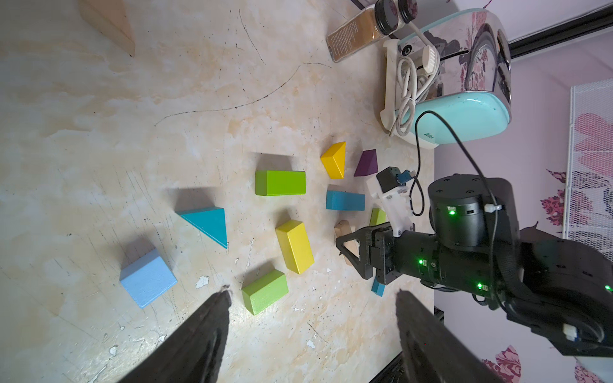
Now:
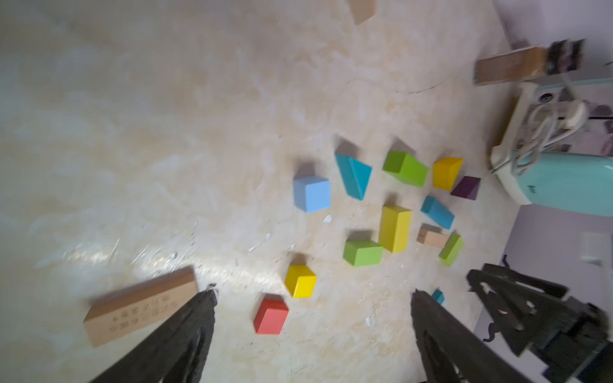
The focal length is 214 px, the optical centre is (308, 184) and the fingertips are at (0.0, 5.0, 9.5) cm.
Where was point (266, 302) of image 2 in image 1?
out of view
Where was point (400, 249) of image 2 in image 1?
[310, 263]
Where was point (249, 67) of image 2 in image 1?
out of view
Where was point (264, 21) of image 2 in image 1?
out of view
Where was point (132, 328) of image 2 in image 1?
out of view
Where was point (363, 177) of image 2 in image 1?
[213, 227]
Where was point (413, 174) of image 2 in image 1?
[291, 184]
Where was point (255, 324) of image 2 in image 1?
out of view
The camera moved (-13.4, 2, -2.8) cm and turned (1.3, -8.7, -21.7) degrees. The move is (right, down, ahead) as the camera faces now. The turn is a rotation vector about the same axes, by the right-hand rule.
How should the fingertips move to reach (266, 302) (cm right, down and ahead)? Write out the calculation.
Match in image 1: out of view, so can't triangulate
Depth ≈ 24.7 cm
Right of the camera ≈ -4.9 cm
Down from the camera ≈ 12.8 cm
From the fingertips = (right, down, depth) - fingertips = (-4.9, 12.8, 24.7) - (0.0, 5.0, 9.5) = (-4.9, 7.8, 15.2) cm
Would closing now pinch that exact spot? no
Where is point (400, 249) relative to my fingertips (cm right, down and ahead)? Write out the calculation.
Match in image 1: (310, 263)
Lens distortion: small
Corrected for the turn = (310, 263) rotated by (-1.3, 8.7, 21.7) degrees = (311, 270)
Parallax in x = 311 - 400 = -89 px
Pixels from centre = 311 - 308 = 3 px
Depth = (focal length · move right - pixels from centre · move ahead) / parallax = (214 · (-13.4) - 3 · (-2.8)) / (-89) = (-2867.6 - (-8.4)) / (-89) = -2859.2 / (-89) = 32.1 cm
Right of the camera ≈ 13.9 cm
Down from the camera ≈ 9.3 cm
From the fingertips = (right, down, depth) - fingertips = (13.9, 9.3, 32.1) - (0.0, 5.0, 9.5) = (13.9, 4.3, 22.6) cm
Would closing now pinch that exact spot? no
